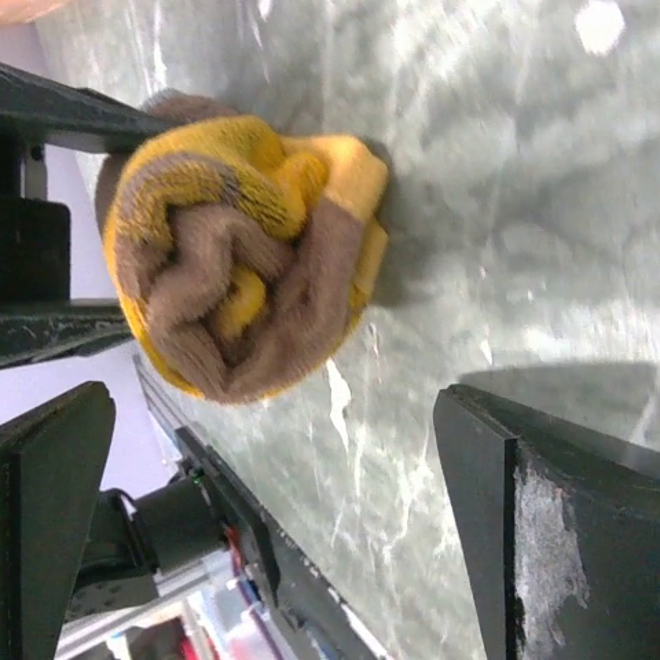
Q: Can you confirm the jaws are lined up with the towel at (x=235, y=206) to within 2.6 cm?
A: no
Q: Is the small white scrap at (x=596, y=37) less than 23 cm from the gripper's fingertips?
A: yes
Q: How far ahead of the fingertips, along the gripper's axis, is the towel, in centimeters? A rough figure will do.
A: approximately 3 cm
